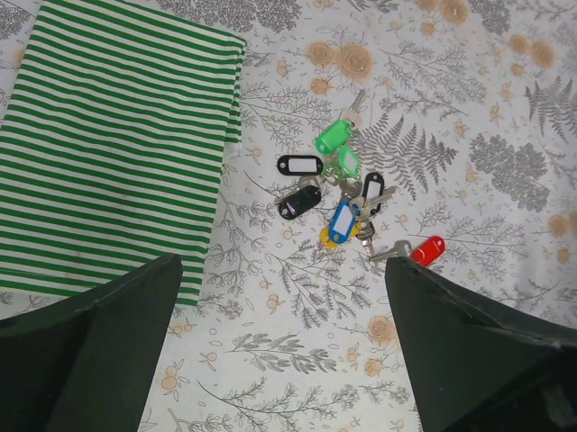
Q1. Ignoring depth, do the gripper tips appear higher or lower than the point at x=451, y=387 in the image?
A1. higher

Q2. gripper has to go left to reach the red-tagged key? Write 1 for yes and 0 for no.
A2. 0

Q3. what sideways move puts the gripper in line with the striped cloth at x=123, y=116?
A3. left by 15 cm

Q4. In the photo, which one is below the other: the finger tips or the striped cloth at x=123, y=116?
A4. the finger tips

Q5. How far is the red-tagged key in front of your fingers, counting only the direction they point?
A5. about 14 cm

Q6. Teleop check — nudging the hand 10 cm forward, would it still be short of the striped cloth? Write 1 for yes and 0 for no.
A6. 1

